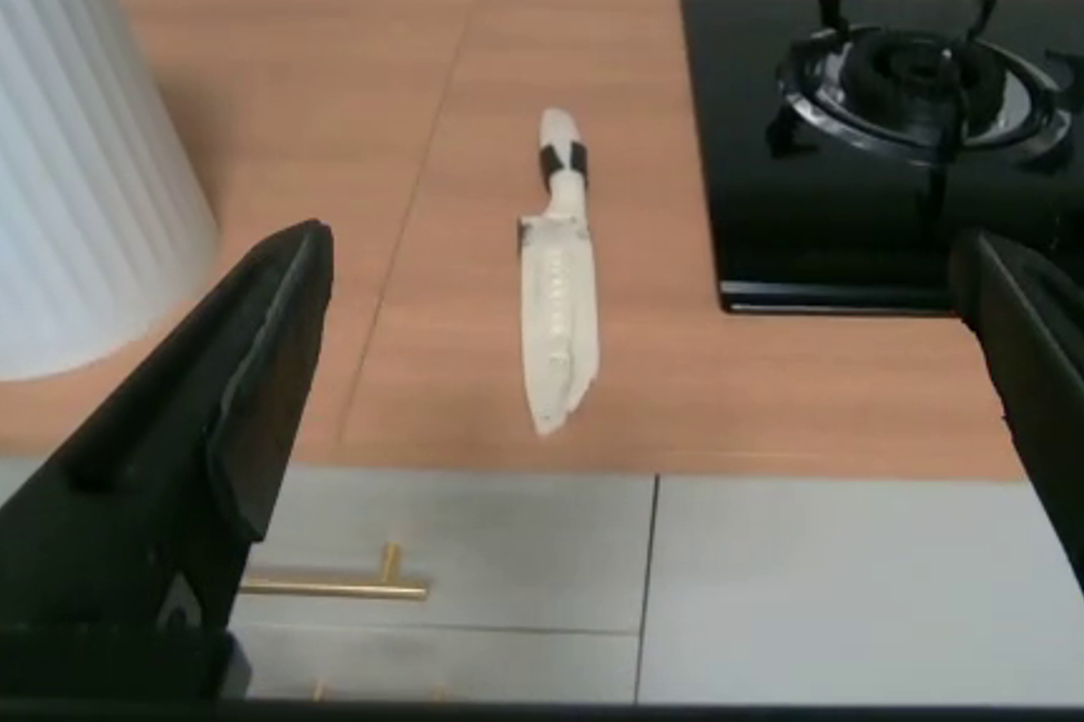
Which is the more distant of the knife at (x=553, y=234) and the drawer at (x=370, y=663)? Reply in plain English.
That would be the drawer.
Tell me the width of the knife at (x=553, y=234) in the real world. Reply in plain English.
About 4.0 cm.
